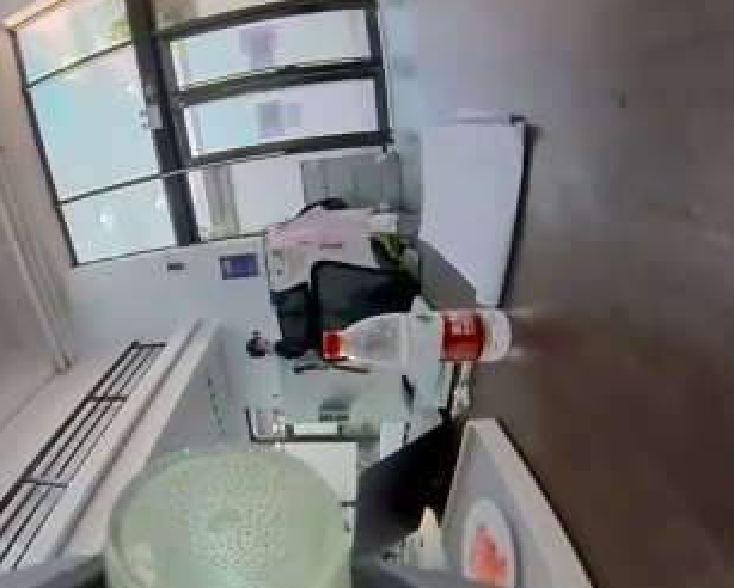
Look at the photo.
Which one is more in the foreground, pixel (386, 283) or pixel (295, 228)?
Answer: Pixel (386, 283).
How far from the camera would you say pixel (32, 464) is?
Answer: 1.96 m.
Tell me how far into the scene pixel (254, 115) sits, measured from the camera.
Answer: 3.81 m.
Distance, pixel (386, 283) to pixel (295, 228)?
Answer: 2.04 m.
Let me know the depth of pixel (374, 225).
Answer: 3.47 m.
